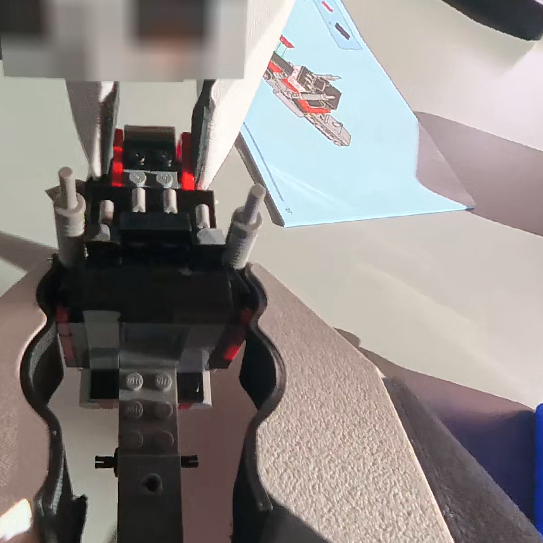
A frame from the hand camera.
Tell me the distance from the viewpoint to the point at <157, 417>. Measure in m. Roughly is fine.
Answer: 0.12 metres
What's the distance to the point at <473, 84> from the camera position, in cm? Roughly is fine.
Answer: 40 centimetres
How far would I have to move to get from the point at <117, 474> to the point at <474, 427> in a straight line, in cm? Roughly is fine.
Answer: 16 centimetres
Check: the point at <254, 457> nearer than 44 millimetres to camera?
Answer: Nope
